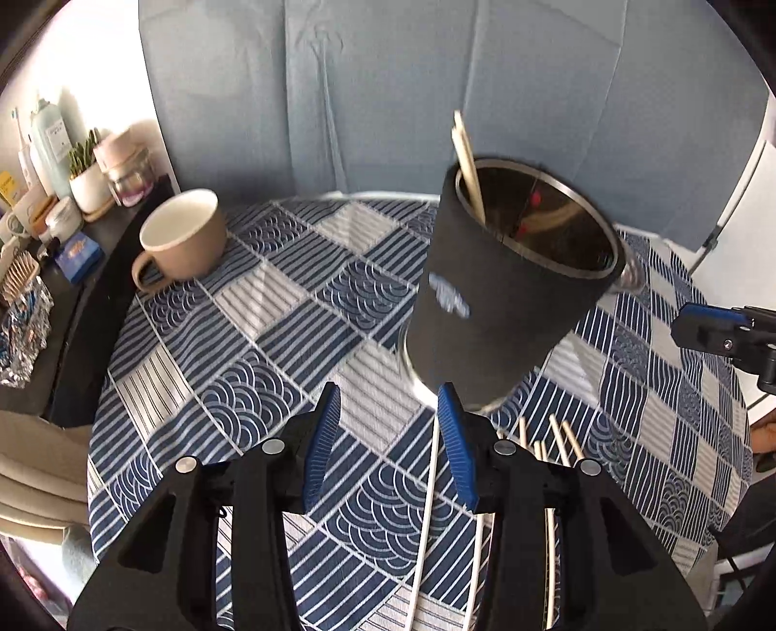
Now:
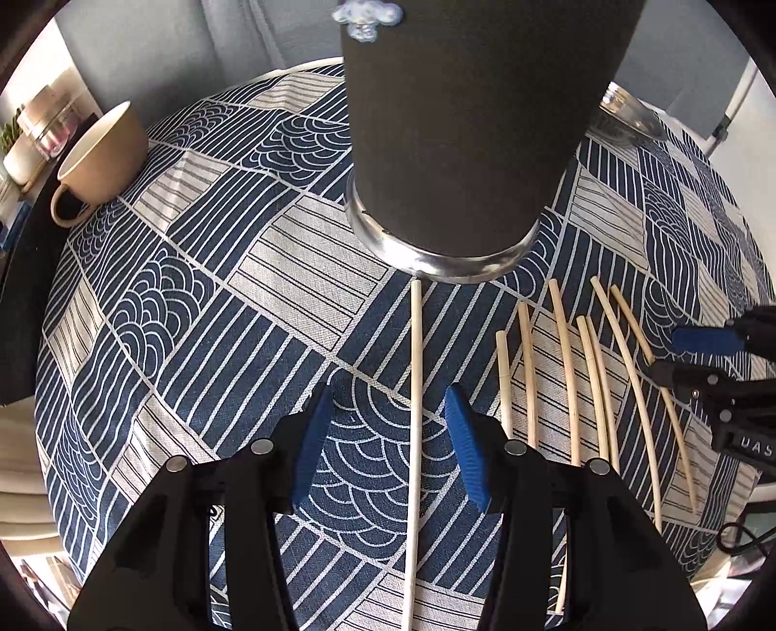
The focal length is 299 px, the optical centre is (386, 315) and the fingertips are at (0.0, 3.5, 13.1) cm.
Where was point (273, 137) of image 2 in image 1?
[341, 277]
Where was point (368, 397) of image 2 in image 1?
[403, 482]
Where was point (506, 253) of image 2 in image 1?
[498, 398]
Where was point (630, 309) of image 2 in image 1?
[576, 436]
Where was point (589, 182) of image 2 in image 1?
[565, 339]
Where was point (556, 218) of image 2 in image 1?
[535, 373]
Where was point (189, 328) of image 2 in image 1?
[280, 423]
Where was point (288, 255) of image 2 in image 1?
[357, 387]
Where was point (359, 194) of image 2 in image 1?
[406, 345]
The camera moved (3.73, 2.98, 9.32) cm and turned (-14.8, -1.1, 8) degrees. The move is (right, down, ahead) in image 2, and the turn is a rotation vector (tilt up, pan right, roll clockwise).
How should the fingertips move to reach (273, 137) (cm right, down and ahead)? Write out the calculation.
Match in image 1: (341, 277)
Lens distortion: too large to triangulate
Depth by eye ~ 18.8 cm
Right of the camera ~ -8.7 cm
Down from the camera ~ -13.7 cm
From the fingertips = (right, down, depth) - fingertips = (-8.7, -13.7, 18.8) - (0.0, 3.5, 13.1) = (-8.7, -17.2, 5.7) cm
Between the fingers? no
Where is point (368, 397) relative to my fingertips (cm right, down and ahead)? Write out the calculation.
Match in image 1: (403, 482)
Lens distortion: too large to triangulate
Depth by eye ~ 12.7 cm
Right of the camera = (x - centre x) * depth / focal length = (368 - 386) * 12.7 / 299 = -0.8 cm
Down from the camera = (y - centre y) * depth / focal length = (397 - 315) * 12.7 / 299 = 3.5 cm
From the fingertips = (right, down, depth) - fingertips = (-0.8, 3.5, 12.7) - (0.0, 3.5, 13.1) = (-0.8, 0.0, -0.4) cm
Between the fingers? yes
